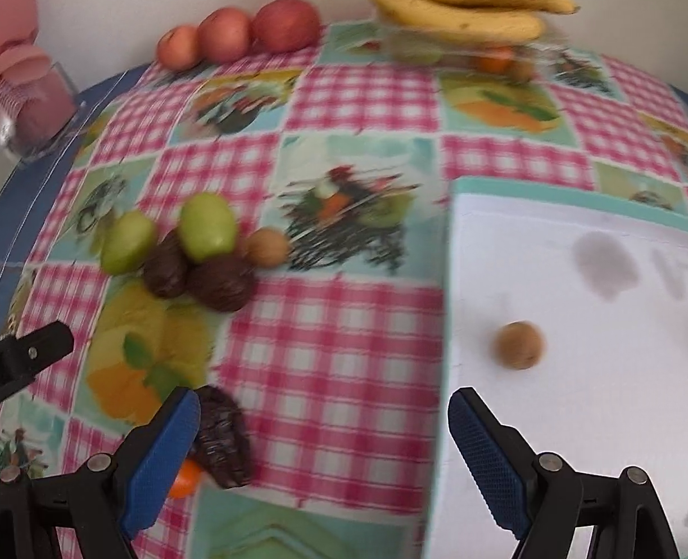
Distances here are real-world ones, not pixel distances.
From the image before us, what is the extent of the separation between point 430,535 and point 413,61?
352 millimetres

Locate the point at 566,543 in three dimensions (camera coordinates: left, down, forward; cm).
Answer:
(-4.4, 4.9, 4.1)

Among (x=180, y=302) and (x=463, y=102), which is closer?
(x=180, y=302)

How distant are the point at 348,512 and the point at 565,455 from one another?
0.12 meters

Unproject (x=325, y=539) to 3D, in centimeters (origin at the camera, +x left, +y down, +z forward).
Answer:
(0.7, 12.7, 13.5)

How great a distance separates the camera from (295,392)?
0.17 metres

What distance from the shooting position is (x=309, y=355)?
0.18m

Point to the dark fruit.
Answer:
(222, 443)

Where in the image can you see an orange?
[184, 478]

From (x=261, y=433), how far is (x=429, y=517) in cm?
9.5

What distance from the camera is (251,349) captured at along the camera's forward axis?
0.19 m

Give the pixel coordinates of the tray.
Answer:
[452,305]

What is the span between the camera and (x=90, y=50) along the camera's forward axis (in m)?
0.37

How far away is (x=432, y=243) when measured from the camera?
0.20 metres

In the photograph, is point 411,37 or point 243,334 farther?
point 411,37

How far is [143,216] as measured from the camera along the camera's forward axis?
0.692 feet

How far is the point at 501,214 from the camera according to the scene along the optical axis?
0.646ft

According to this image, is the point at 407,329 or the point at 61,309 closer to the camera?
the point at 407,329

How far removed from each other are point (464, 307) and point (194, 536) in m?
0.20

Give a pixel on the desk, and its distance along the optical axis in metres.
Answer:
[335,361], 0.177 metres

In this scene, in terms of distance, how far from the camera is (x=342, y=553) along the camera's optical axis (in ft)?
0.43
